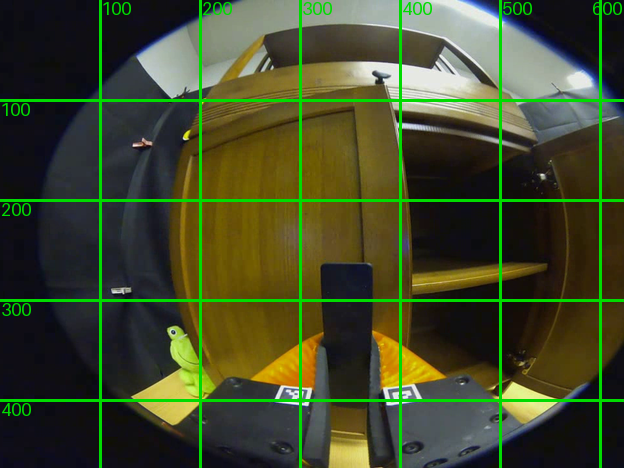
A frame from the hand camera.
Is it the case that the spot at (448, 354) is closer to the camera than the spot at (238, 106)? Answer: Nope.
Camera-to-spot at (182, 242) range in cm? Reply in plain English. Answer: The distance between the lens and the spot at (182, 242) is 23.1 cm.
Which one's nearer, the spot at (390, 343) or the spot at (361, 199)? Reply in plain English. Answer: Out of the spot at (390, 343) and the spot at (361, 199), closest to the camera is the spot at (390, 343).
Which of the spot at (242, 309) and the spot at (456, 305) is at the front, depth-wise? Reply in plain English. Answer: Looking at the spot at (242, 309) and the spot at (456, 305), what sits nearer the lens is the spot at (242, 309).
